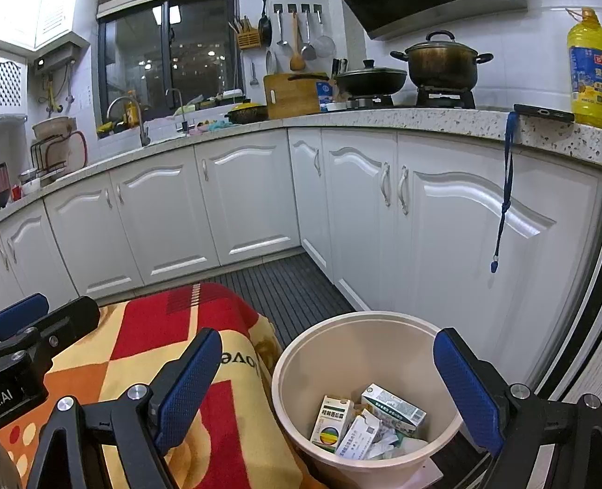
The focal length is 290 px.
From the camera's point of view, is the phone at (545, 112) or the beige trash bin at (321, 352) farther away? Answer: The beige trash bin.
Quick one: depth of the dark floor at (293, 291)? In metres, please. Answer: 1.315 metres.
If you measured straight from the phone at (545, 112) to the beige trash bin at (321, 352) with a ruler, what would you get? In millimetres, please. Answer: 462 millimetres.
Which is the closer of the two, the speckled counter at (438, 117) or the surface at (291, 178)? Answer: The speckled counter at (438, 117).
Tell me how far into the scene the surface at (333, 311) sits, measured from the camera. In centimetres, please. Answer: 114.4 centimetres.
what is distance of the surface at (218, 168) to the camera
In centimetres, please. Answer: 133.1 centimetres.
